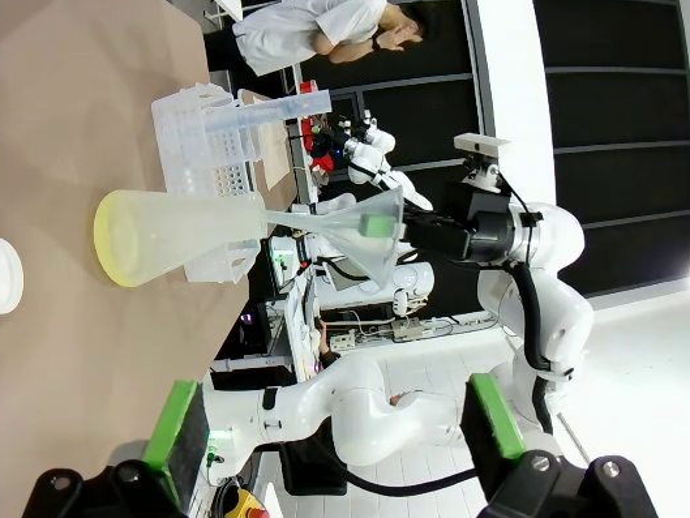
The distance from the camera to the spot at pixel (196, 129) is 60 centimeters.
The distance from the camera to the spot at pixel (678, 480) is 242 centimeters.
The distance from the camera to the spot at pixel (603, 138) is 432 centimeters.
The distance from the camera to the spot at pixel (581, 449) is 301 centimeters.
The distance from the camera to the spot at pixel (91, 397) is 37 centimeters.
